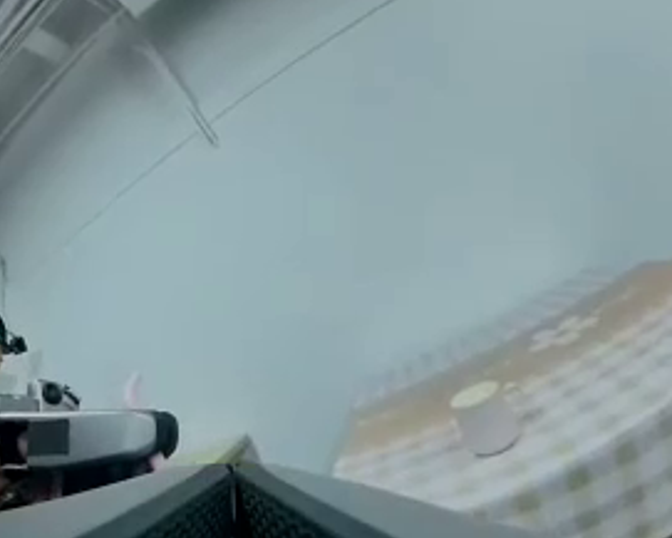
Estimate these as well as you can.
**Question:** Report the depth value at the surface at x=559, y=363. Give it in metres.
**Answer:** From the viewpoint of this photo, the surface at x=559, y=363 is 0.75 m away.

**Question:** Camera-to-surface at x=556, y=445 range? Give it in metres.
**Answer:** The z-distance from the camera to the surface at x=556, y=445 is 0.49 m.

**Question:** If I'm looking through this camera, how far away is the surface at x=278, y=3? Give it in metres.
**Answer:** The photo places the surface at x=278, y=3 at a depth of 1.62 m.

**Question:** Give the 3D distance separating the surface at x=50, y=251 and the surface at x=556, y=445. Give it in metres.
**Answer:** The actual distance between the surface at x=50, y=251 and the surface at x=556, y=445 is close to 2.44 m.

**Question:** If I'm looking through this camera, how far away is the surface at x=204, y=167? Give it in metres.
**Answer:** From where the picture was taken, the surface at x=204, y=167 is about 1.67 m away.

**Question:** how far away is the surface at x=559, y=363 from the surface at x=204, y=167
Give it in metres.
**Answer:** Straight-line distance, the surface at x=204, y=167 to the surface at x=559, y=363: 1.57 m.

